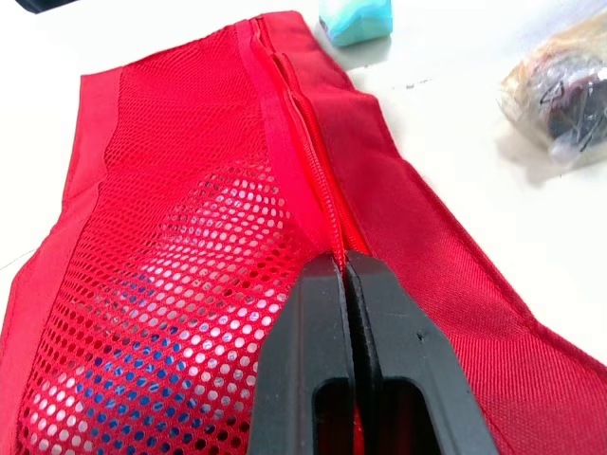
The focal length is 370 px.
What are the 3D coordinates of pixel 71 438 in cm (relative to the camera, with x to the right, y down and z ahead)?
(-6.4, 5.6, 10.0)

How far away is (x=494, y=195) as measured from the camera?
14.4 centimetres

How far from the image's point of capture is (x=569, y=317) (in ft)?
0.35

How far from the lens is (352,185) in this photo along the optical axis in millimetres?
142

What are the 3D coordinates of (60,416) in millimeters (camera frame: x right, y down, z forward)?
(-70, 52, 104)

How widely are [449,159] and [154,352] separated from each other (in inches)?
5.34

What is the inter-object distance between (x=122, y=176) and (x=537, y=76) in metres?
0.19

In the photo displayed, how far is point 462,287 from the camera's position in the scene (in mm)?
115

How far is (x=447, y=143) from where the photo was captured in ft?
0.55

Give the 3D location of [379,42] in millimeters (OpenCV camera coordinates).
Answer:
(46, -121, 236)

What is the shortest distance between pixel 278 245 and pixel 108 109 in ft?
0.60

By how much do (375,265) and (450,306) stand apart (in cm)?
4.4

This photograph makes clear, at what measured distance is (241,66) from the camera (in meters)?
0.22

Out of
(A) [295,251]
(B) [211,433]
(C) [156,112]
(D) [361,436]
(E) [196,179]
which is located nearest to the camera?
(D) [361,436]

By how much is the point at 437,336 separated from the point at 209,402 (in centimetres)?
6.4

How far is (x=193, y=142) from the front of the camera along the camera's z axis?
18.3cm

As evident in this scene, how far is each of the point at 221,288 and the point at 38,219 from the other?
0.14 meters

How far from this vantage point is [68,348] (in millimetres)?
117

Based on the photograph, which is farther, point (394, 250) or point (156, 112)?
point (156, 112)

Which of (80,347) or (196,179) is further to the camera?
(196,179)

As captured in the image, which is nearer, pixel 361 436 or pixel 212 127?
pixel 361 436

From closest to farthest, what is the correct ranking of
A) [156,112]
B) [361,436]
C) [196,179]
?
[361,436] < [196,179] < [156,112]

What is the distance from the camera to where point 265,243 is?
12.4 cm
